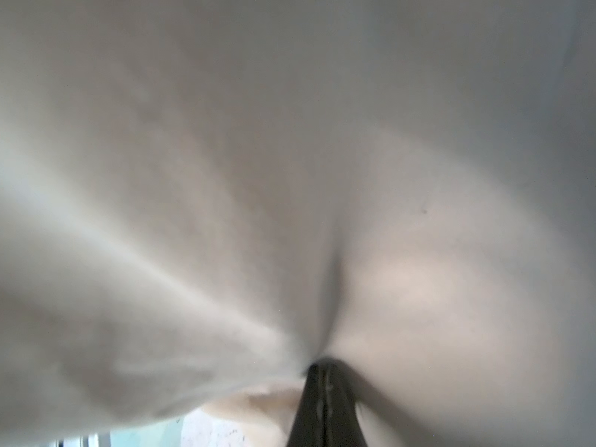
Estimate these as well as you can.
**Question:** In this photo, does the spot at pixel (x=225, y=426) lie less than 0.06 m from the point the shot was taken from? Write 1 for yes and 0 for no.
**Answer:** 0

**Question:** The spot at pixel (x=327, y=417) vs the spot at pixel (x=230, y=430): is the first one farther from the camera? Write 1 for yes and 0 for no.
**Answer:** 0

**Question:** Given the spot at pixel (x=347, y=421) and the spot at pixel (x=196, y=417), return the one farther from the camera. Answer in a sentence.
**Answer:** The spot at pixel (x=196, y=417) lies farther out.

